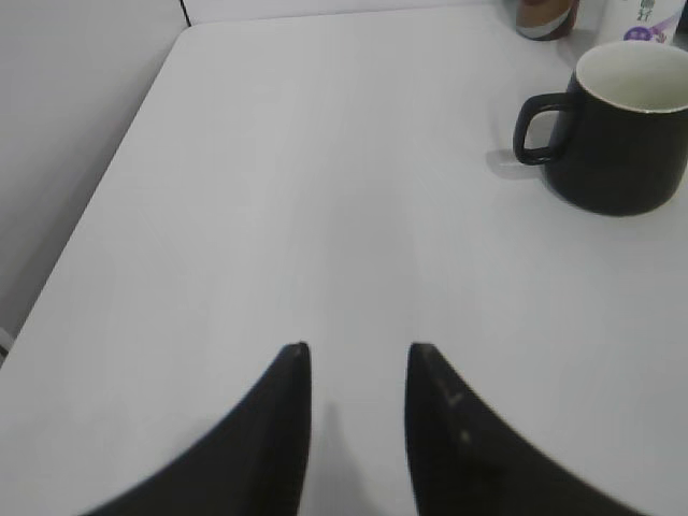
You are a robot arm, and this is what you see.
Should the operator aim the camera further left or right to push the handle out of the frame sooner?
[A] left [B] right
Answer: A
Swinging the camera left or right would put the handle closer to the centre of view. Which is it?
[A] right [B] left
Answer: A
